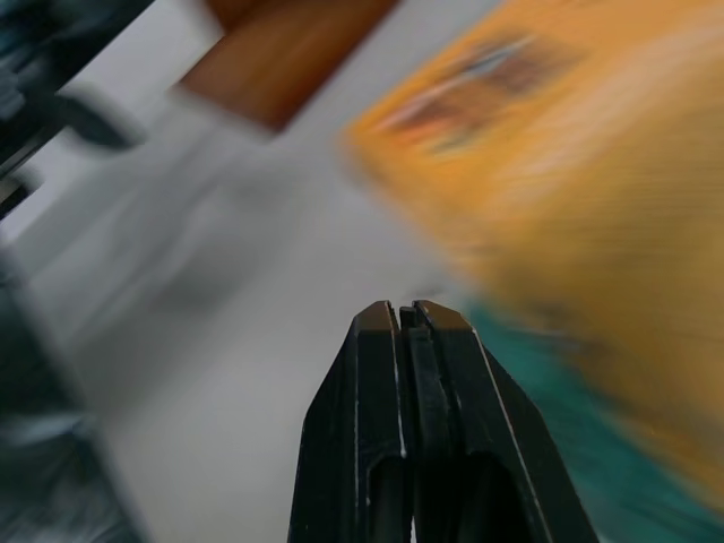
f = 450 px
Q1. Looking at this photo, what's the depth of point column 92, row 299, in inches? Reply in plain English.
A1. Point column 92, row 299 appears at a camera distance of 12.4 in.

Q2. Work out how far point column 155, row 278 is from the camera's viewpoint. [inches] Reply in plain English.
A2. Along the camera's viewing axis, point column 155, row 278 is 11.7 in out.

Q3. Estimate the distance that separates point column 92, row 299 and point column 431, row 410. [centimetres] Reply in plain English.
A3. The distance from point column 92, row 299 to point column 431, row 410 is 32.2 cm.

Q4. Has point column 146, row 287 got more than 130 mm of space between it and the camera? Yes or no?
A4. yes

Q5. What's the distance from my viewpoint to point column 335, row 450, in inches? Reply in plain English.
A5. The distance from the camera to point column 335, row 450 is 2.3 in.

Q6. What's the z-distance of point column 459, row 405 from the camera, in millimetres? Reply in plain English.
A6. The depth of point column 459, row 405 is 61 mm.

